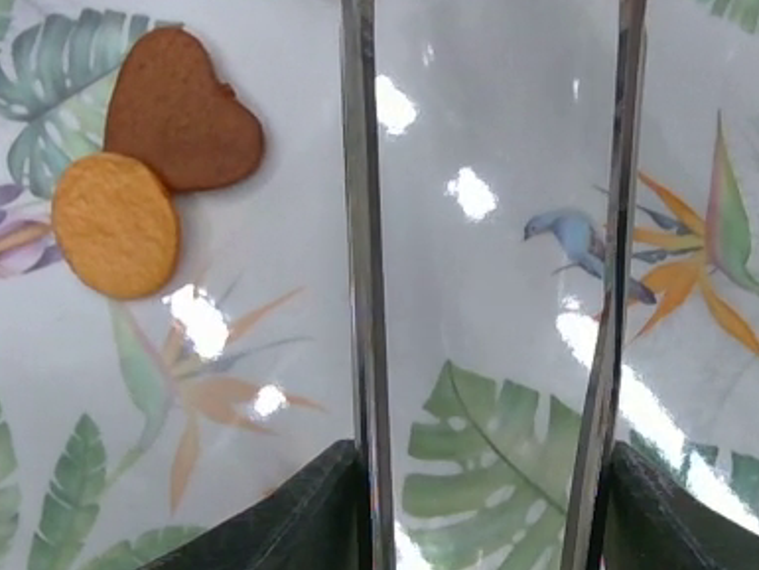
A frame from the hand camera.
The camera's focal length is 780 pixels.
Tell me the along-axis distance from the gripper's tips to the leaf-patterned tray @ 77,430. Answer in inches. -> 2.2 inches
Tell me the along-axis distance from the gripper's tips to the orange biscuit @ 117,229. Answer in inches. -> 3.7 inches
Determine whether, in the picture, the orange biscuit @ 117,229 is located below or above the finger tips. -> Above
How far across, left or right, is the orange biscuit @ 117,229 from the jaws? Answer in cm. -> Left by 11.0 centimeters
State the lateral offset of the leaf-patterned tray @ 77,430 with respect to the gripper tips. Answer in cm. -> Left by 12.8 centimeters
